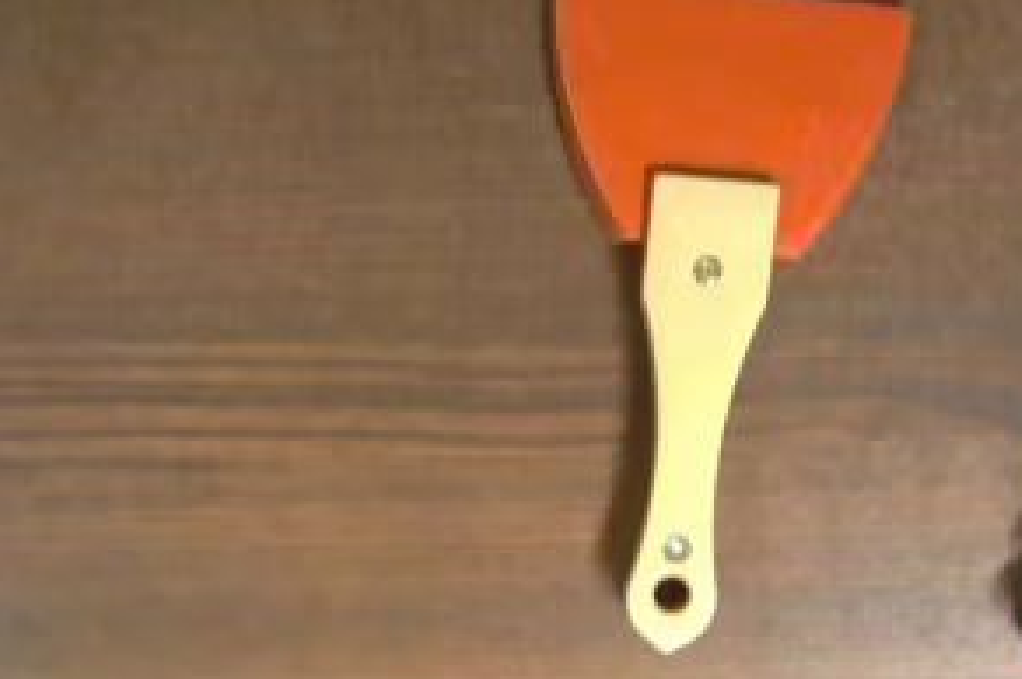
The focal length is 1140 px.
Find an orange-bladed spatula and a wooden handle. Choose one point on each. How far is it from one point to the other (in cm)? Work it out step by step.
Orange-bladed spatula: at (733, 85), depth ≈ 30.9 cm
Wooden handle: at (708, 264), depth ≈ 30.8 cm
Offset in the image plane ≈ 5.0 cm
Depth offset = 30.9 − 30.8 = 0.1 cm
Straight-line distance = √(offset in the image plane² + depth offset²) = √(5.0² + 0.1²) = 5.0 cm
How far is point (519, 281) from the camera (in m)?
0.326
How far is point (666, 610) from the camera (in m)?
0.318
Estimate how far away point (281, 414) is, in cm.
33.2
